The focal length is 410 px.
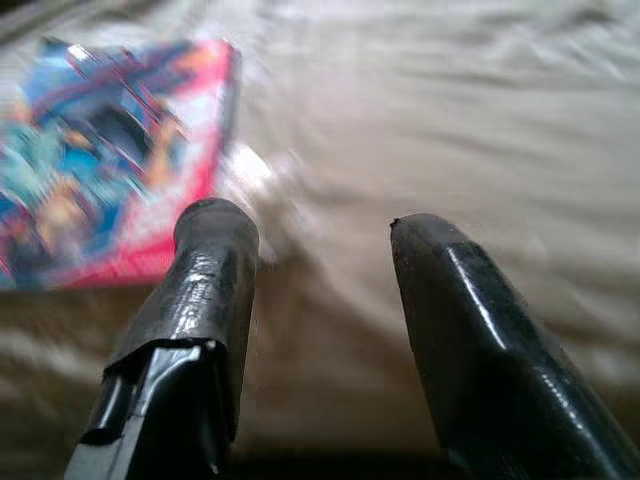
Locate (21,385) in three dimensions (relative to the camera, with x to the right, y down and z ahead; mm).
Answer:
(-153, 77, 205)

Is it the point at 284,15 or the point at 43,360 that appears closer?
the point at 43,360

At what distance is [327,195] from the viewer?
23.1cm

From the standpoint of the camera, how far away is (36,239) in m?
0.213

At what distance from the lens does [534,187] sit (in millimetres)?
229

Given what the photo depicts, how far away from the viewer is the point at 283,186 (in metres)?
0.235

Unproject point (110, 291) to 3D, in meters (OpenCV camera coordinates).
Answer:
(-0.107, 0.029, 0.204)

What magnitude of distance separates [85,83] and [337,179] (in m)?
0.201

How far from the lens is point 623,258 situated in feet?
0.658

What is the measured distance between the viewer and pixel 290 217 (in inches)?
8.77

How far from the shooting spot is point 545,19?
13.72 inches

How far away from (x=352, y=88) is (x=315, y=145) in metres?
0.069

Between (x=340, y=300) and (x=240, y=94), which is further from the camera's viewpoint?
(x=240, y=94)

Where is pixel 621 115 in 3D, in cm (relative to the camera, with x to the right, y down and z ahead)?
(20.3, -8.0, 26.6)

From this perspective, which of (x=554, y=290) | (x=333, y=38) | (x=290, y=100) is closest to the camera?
(x=554, y=290)

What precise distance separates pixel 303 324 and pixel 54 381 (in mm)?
131

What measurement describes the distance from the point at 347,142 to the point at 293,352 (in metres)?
0.135

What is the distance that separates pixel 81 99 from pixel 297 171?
166 millimetres

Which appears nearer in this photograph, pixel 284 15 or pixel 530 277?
pixel 530 277

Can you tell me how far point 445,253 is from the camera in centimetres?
7.2

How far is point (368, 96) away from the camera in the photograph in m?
0.286

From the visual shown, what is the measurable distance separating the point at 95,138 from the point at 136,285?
112 mm

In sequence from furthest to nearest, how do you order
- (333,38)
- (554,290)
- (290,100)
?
(333,38), (290,100), (554,290)
